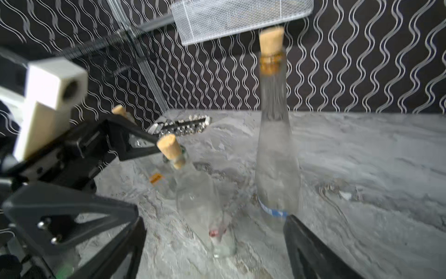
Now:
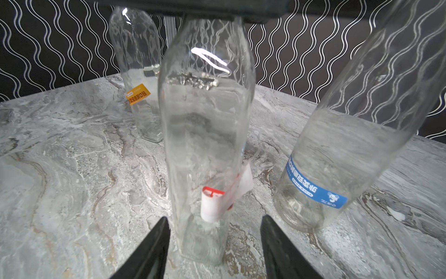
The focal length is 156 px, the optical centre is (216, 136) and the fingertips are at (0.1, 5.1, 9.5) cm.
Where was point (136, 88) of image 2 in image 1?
[153, 176]
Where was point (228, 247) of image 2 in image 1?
[238, 257]
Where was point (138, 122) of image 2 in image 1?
[159, 188]
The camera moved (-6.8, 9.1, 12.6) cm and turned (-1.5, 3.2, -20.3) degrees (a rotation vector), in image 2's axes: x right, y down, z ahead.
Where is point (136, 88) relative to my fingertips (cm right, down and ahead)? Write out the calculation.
Same point in image 1: (153, 176)
Lens distortion: small, but non-square pixels can throw off triangulation
Estimated depth ~ 25.3 cm
Right of the camera ~ -13.0 cm
Down from the camera ~ -7.3 cm
From the fingertips = (right, down, depth) - fingertips = (-13.0, -7.3, 25.3) - (0.1, 5.1, 9.5) = (-13.1, -12.4, 15.8) cm
If I closed now, would that point be between the fingertips? no
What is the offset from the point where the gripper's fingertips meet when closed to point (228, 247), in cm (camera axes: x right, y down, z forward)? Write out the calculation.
Same point in image 1: (238, 257)
Lens distortion: small, but non-square pixels can throw off triangulation
Estimated depth ~ 19.4 cm
Right of the camera ~ 1.6 cm
Down from the camera ~ 12.8 cm
From the fingertips = (right, down, depth) - fingertips = (1.6, 12.8, 19.4) - (0.1, 5.1, 9.5) = (1.5, 7.7, 9.9) cm
If I closed now, would that point be between the fingertips? no
